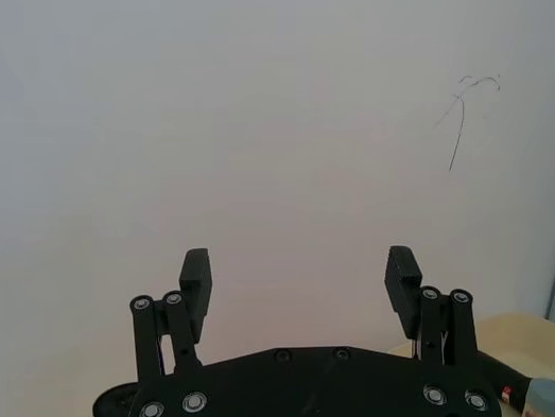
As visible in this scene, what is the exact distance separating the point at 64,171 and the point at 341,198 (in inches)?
11.58

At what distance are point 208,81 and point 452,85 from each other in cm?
33.6

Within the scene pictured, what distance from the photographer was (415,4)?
19.23 inches

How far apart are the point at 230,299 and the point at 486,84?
0.458 metres

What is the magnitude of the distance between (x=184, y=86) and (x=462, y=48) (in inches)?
14.75

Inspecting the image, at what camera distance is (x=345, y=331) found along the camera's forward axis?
1.795 ft

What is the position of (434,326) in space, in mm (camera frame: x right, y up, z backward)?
(56, -42, -144)

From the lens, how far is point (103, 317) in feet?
1.256

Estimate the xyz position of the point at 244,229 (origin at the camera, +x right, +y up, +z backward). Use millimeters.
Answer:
(-34, -23, -442)

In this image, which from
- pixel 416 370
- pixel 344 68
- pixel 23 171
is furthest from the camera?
pixel 344 68

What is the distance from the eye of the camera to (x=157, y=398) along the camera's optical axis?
10.7 centimetres

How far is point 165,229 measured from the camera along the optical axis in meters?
0.399

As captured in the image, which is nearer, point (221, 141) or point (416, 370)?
point (416, 370)

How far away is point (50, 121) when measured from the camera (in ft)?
1.114

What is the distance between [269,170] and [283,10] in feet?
0.517

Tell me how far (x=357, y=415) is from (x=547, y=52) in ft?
2.355

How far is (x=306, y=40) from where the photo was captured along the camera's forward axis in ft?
1.419

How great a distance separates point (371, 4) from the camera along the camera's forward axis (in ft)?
1.512

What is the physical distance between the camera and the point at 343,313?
21.28 inches

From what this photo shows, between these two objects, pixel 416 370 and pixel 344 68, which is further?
pixel 344 68

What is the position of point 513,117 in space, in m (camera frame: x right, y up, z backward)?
(0.359, 0.139, -0.622)

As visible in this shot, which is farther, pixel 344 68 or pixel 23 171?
pixel 344 68

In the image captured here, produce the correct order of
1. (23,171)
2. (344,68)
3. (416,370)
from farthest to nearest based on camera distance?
(344,68) > (23,171) > (416,370)
